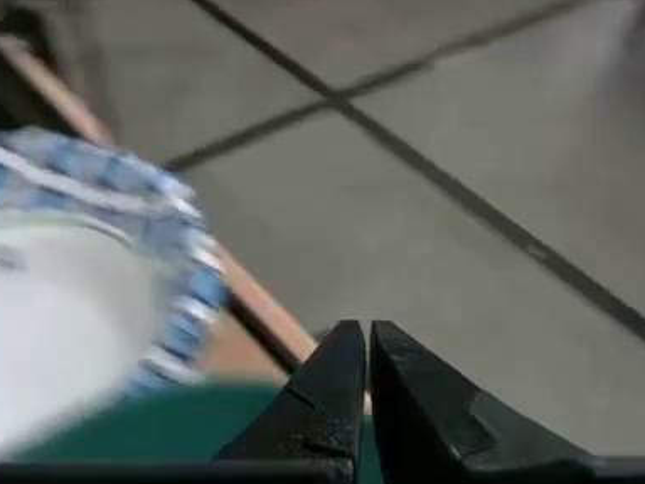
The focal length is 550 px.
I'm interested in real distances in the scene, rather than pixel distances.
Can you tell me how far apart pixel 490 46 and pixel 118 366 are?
229.3 centimetres

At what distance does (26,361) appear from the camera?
0.254 metres

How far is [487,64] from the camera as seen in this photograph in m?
2.151

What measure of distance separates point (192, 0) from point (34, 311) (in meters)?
2.308

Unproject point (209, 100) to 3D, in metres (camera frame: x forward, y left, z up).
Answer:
(1.869, 0.380, 0.476)

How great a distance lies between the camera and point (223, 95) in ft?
6.195

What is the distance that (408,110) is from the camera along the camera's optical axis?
1.924 metres

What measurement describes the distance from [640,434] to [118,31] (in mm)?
2125

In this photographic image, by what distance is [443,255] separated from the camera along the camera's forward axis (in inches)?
59.24

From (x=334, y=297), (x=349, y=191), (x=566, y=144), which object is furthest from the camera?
(x=566, y=144)

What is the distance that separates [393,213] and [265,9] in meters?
1.196

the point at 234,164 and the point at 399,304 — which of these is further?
the point at 234,164

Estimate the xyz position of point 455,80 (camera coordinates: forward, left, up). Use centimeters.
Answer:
(206.8, -49.8, 60.3)

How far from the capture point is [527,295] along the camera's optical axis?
1.441 m

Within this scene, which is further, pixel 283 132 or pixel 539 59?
pixel 539 59

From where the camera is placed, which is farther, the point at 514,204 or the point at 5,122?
the point at 514,204

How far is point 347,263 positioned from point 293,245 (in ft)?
0.502

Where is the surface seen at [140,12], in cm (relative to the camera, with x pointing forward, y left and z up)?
(220.6, 72.2, 90.9)

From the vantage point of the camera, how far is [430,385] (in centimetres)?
8.3

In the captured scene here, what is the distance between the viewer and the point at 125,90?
1.868 meters

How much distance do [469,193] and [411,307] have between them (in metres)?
0.483

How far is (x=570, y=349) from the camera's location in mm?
1338

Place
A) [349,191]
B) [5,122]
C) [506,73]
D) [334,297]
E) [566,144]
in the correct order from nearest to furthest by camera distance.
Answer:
[5,122] → [334,297] → [349,191] → [566,144] → [506,73]
